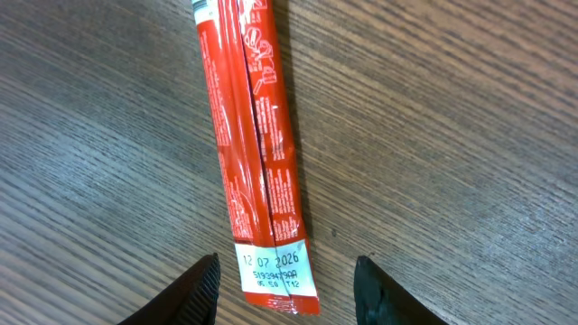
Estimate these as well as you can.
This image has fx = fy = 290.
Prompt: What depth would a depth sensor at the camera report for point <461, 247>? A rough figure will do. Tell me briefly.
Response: From the lens, point <461, 247> is about 0.11 metres away.

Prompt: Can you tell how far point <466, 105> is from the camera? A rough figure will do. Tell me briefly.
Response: The camera depth at point <466, 105> is 0.10 metres.

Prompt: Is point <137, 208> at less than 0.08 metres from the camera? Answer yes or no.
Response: No.

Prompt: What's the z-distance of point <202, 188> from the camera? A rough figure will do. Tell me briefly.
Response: The range from the camera to point <202, 188> is 0.12 metres.

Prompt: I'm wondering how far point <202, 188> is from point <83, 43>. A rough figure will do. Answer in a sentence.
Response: The segment joining point <83, 43> and point <202, 188> has a length of 0.08 metres.

